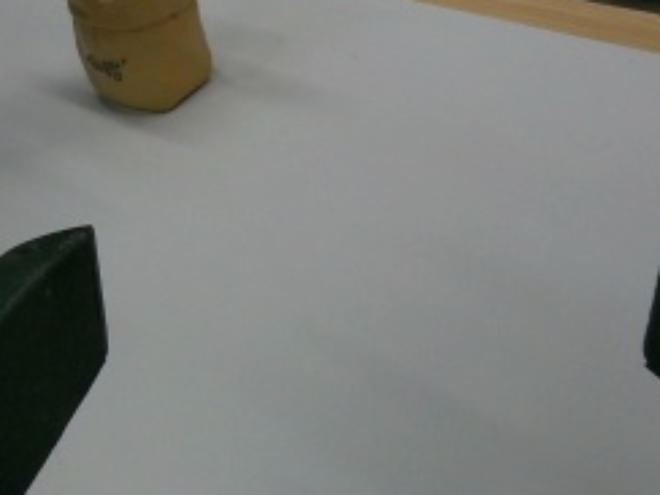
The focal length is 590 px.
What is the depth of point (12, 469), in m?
0.068
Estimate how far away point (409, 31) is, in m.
0.421
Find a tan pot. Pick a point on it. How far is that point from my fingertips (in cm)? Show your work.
Where the fingertips would meet: pixel (367, 244), depth ≈ 11.2 cm
Tan pot: pixel (142, 39), depth ≈ 34.0 cm
Ahead = object depth − fingertip depth = 34.0 − 11.2 = 22.8 cm
Right of the fingertips ≈ -11.2 cm
Down from the fingertips ≈ -10.5 cm
Straight-line distance = √(ahead² + right² + down²) = √(22.8² + (-11.2)² + (-10.5)²) = 27.5 cm
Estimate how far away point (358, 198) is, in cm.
30.0
